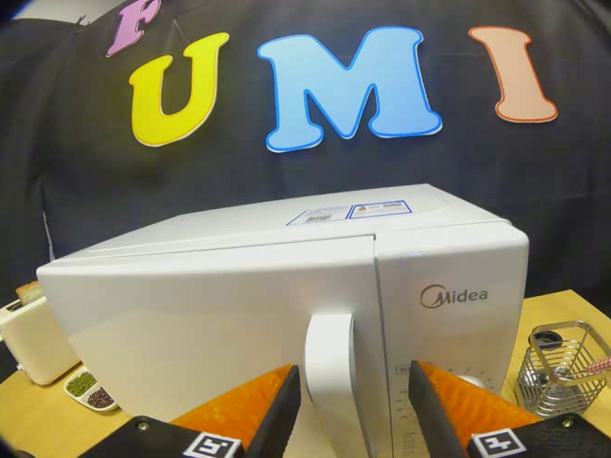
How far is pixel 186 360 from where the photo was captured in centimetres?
16.5

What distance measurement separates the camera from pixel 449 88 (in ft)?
1.585

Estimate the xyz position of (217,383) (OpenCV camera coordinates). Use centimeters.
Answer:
(-6.1, 11.0, 16.4)

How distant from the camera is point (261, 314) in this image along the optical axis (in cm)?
14.3

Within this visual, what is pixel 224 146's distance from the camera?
609mm

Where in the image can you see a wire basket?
(558, 370)

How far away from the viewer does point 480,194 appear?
0.498m

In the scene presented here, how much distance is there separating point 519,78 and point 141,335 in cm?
74.8

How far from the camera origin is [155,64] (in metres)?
0.619

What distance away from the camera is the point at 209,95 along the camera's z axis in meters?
0.598

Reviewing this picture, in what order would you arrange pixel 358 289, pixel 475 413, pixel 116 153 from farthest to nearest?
pixel 116 153 > pixel 358 289 > pixel 475 413

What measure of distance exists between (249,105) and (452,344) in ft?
2.021

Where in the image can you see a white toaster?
(29, 337)

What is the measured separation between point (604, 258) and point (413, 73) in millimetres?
618

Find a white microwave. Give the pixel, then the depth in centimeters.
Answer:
(283, 311), 13.9 centimeters

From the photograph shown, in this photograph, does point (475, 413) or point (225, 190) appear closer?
point (475, 413)

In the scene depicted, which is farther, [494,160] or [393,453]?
[494,160]

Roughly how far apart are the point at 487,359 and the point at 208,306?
152 millimetres

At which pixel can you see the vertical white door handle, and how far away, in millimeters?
[337,382], 114 millimeters

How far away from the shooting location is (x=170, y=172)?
0.644m

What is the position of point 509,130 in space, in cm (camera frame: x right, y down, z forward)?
(38.4, -23.3, 46.3)
